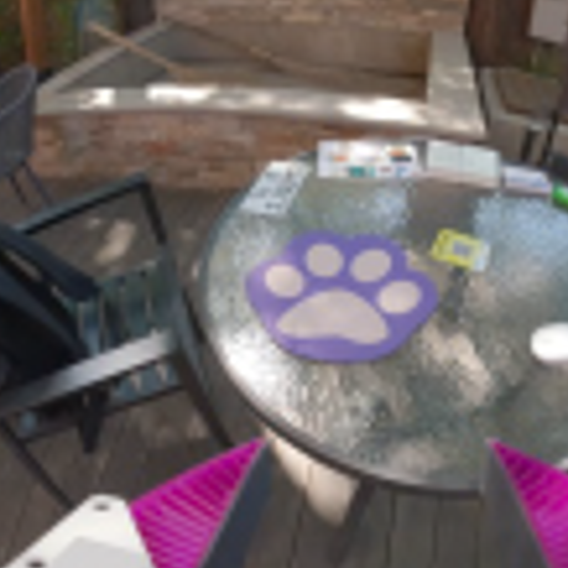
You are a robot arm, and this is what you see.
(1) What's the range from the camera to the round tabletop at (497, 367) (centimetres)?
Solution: I'd say 54.7 cm.
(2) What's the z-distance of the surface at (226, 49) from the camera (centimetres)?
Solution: Its depth is about 349.1 cm.
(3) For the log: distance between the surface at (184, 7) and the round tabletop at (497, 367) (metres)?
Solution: About 3.900 m apart.
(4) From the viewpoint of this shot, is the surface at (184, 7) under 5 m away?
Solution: yes
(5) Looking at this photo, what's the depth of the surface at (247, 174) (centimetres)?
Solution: Looks like 209.3 cm.
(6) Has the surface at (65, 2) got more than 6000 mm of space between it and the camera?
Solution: no
